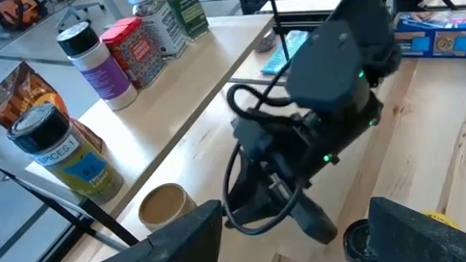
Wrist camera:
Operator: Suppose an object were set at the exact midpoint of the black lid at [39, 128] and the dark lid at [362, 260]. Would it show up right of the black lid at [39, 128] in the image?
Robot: yes
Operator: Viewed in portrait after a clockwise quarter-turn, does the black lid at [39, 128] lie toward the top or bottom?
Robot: top
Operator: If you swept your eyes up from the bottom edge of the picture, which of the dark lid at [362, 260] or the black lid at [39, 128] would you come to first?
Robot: the dark lid
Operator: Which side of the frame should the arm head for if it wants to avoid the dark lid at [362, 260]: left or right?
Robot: left
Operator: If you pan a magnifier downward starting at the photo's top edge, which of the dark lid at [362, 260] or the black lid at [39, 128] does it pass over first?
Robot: the black lid
